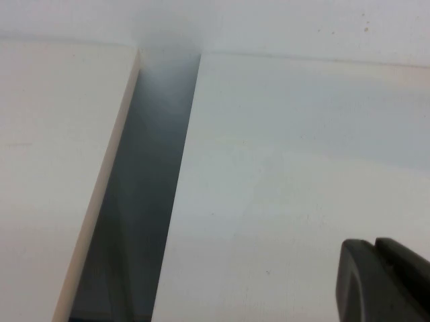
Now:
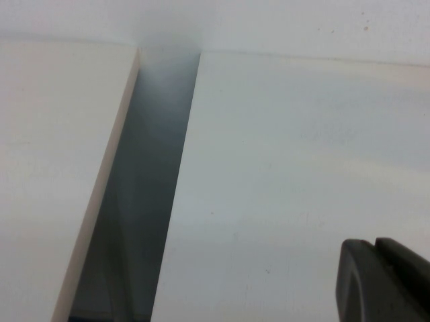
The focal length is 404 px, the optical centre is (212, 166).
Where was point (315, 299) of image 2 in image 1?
[315, 300]
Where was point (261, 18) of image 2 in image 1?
[261, 19]
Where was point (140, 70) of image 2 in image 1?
[140, 71]
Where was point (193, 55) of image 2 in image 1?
[194, 56]
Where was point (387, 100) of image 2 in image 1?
[387, 101]
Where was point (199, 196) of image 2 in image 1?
[199, 196]
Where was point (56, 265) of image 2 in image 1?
[56, 266]
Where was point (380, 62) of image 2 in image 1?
[381, 63]
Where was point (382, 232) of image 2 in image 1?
[383, 232]
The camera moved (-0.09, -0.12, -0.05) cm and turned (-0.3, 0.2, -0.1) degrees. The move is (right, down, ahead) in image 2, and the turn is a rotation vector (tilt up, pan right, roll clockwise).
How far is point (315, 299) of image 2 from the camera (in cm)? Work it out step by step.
Same point in image 1: (315, 300)
Lens distortion: small
Corrected for the turn = (315, 300) rotated by (0.3, -0.2, 0.1) degrees = (313, 298)
Shift in x = 313 - 315 = -2 px, too small to triangulate
Depth: about 28.6 cm
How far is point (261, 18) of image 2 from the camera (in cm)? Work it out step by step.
Same point in image 1: (261, 19)
Lens distortion: small
Corrected for the turn = (261, 19) rotated by (0.3, -0.2, 0.1) degrees = (260, 17)
Shift in x = 260 - 261 = -1 px, too small to triangulate
Depth: about 59.2 cm
